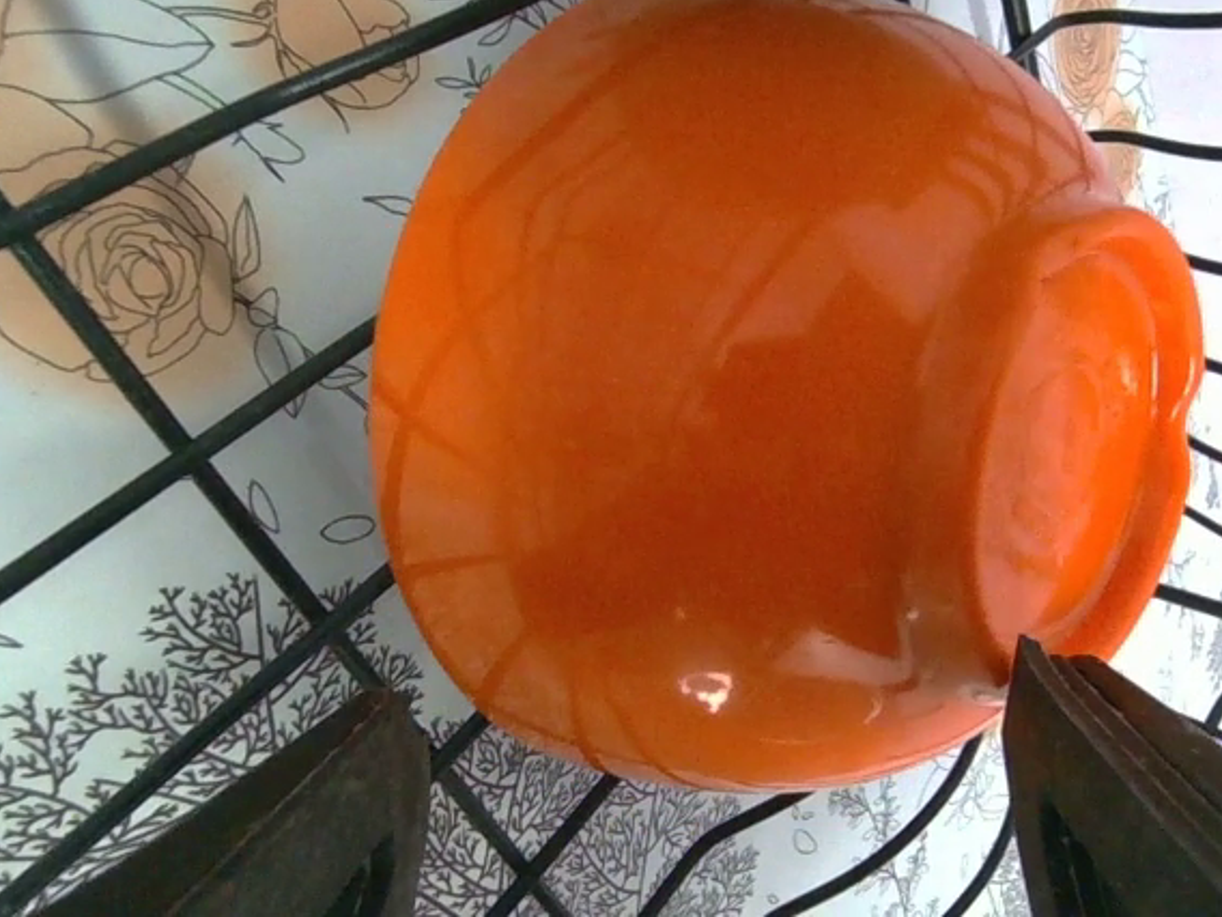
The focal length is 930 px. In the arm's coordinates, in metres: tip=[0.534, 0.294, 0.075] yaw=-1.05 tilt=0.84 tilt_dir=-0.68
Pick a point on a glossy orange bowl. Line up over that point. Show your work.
Glossy orange bowl: pixel (747, 379)
Going straight down, the gripper lands at: (713, 737)
Offset right in the picture ~ 0.001 m
Offset up in the picture ~ 0.038 m
Picture right, in the arm's axes = (cos(yaw), sin(yaw)) = (cos(-1.05), sin(-1.05)) = (0.498, -0.867)
Picture up, in the arm's axes = (-sin(yaw), cos(yaw)) = (0.867, 0.498)
Move = offset right * picture right + offset up * picture up = 0.001 * (0.498, -0.867) + 0.038 * (0.867, 0.498) = (0.033, 0.018) m
Goal = tip + move = (0.534, 0.294) + (0.033, 0.018) = (0.567, 0.312) m
Length of the move = sqrt(0.033**2 + 0.018**2) = 0.038 m
Lined up to begin with (within 0.02 m)? 0.038 >= 0.02, so no
